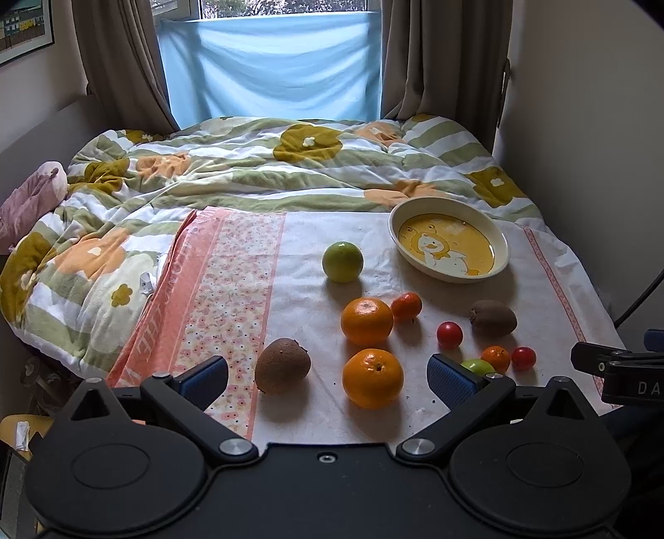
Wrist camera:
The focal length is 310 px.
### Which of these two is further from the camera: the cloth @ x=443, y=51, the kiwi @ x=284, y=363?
The cloth, I'd say.

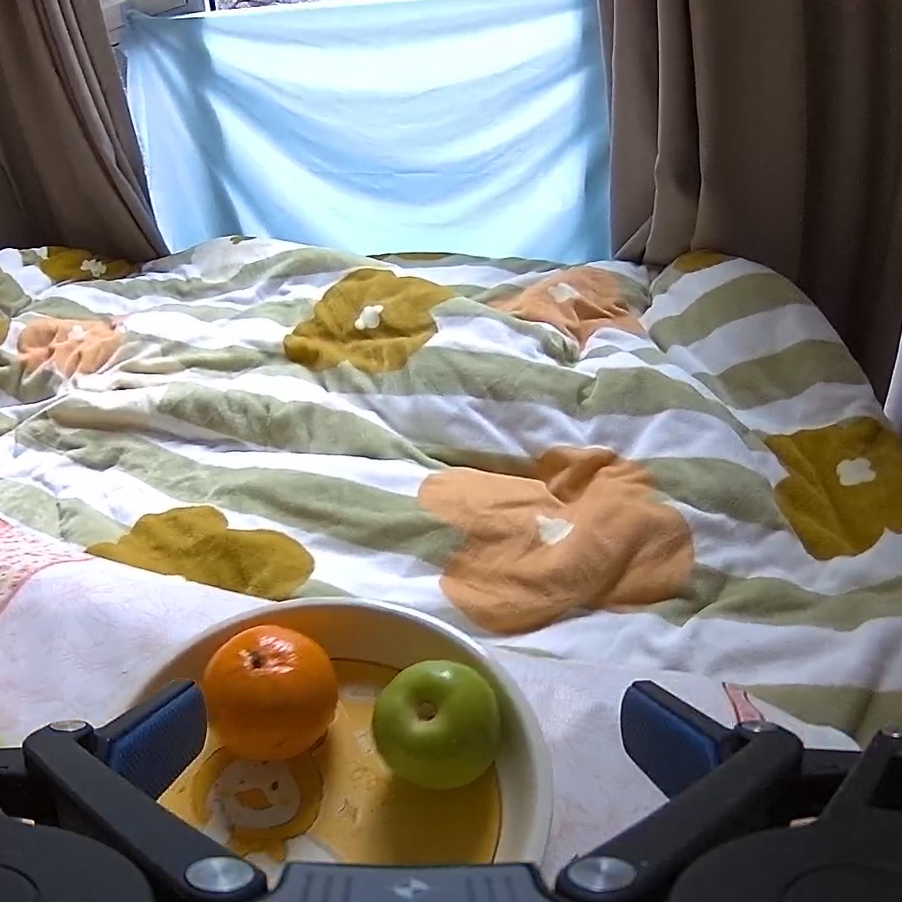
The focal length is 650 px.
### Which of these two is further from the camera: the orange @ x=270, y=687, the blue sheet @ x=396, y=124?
The blue sheet, I'd say.

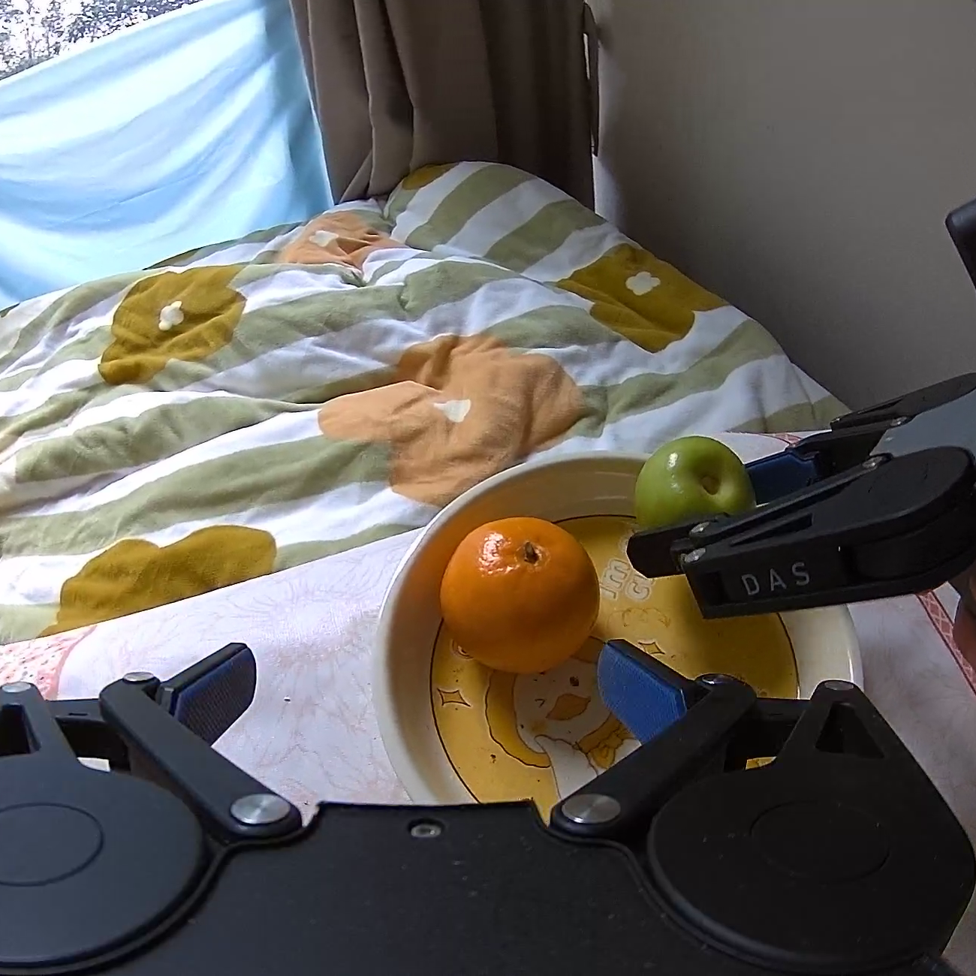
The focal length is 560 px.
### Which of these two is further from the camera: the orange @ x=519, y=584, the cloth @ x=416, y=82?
The cloth, I'd say.

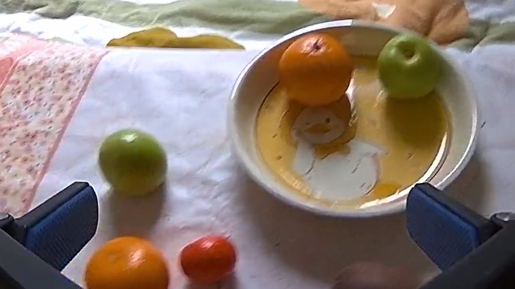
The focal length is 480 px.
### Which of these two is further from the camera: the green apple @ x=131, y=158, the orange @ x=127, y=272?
The green apple, I'd say.

